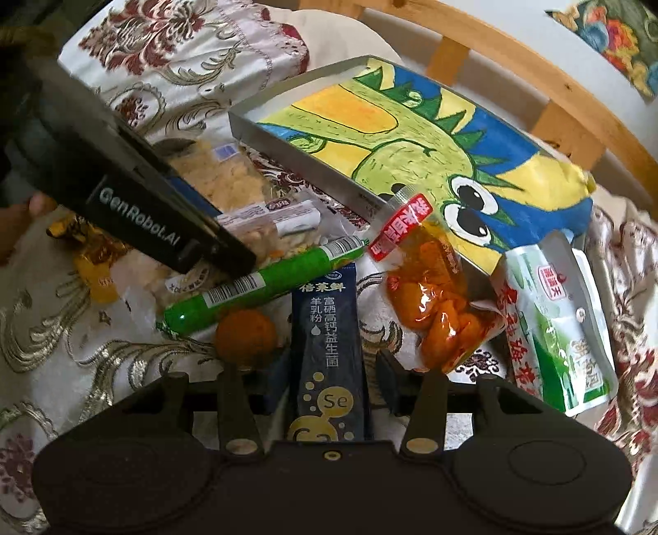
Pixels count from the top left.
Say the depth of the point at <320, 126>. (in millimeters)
305 millimeters

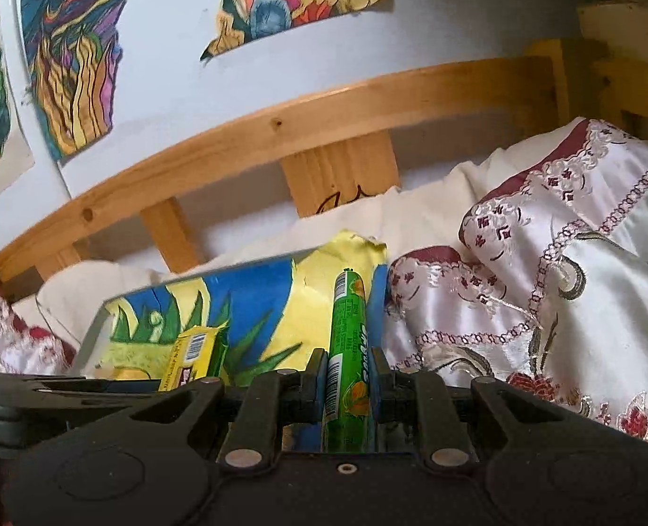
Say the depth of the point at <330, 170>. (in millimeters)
368 millimeters

